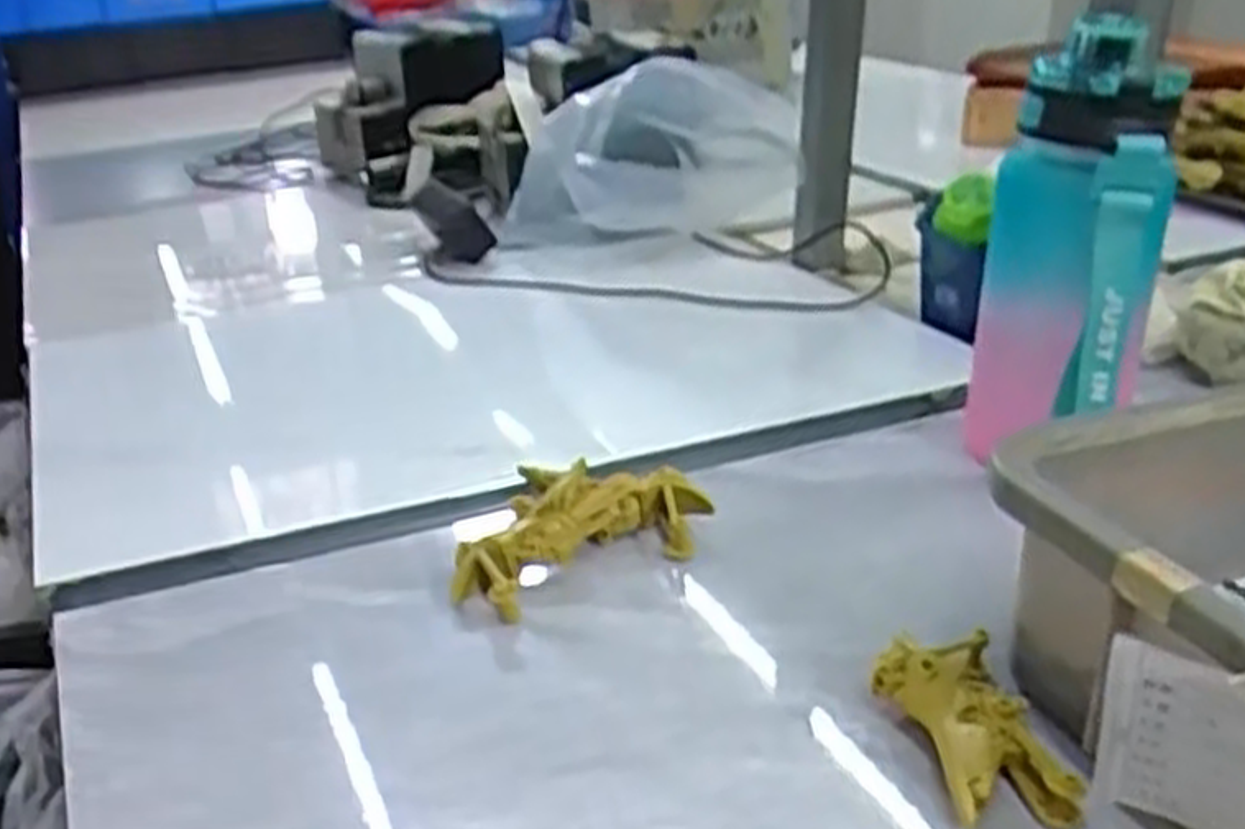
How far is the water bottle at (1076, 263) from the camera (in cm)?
62.6
